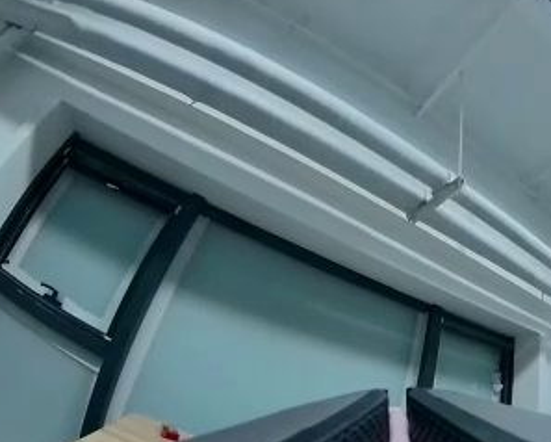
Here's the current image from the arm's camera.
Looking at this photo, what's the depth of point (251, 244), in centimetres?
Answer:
167.2
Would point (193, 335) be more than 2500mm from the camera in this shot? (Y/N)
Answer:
N.
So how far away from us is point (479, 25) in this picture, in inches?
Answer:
52.7
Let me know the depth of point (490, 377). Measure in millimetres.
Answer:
1485
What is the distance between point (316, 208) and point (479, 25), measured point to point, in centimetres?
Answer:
167.5
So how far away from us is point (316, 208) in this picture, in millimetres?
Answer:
1472
